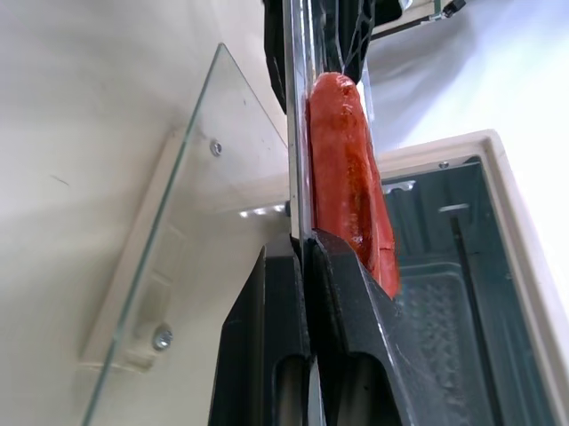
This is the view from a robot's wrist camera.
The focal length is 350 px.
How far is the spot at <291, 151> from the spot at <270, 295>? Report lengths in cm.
~5.3 cm
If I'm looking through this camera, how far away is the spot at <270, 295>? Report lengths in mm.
~65 mm
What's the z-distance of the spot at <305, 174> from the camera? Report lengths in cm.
~10.3 cm
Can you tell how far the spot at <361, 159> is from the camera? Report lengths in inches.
~4.1 in
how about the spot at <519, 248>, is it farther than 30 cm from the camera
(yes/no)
no
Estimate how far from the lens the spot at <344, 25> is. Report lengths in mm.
~144 mm
